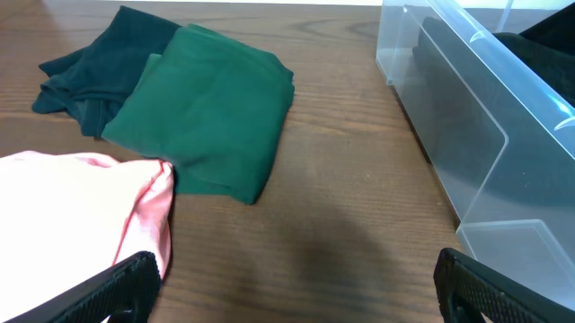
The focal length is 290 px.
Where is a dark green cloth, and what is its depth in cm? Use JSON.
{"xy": [200, 117], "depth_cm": 23.8}
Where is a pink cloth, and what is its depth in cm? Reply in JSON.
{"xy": [84, 202], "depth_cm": 20.1}
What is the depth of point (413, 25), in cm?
25.9
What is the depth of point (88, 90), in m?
0.318
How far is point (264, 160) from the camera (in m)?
0.255
